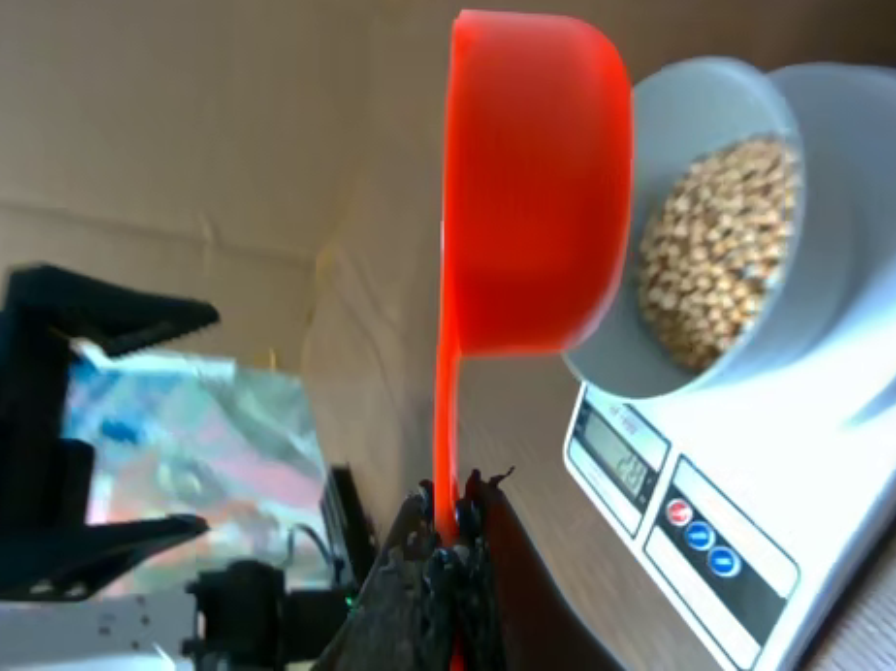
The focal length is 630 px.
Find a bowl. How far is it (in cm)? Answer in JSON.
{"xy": [708, 101], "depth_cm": 22.1}
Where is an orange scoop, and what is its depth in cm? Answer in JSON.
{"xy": [542, 128], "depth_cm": 9.8}
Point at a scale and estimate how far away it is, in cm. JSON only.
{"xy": [747, 478], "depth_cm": 23.9}
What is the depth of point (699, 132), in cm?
24.0
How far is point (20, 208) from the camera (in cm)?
85.2
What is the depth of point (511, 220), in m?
0.098
